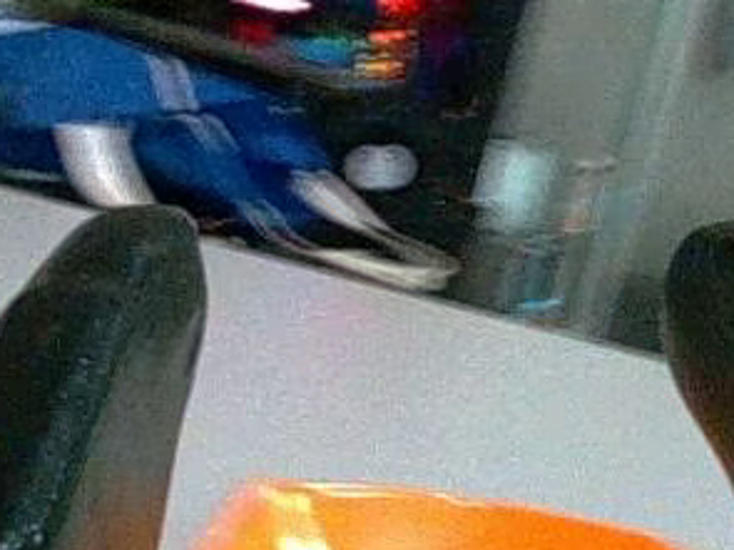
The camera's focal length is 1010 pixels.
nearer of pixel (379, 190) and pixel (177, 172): pixel (177, 172)
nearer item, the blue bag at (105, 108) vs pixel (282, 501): pixel (282, 501)
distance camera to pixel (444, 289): 34.3 inches
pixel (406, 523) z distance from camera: 13.3 inches
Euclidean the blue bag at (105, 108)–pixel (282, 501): 24.3 inches
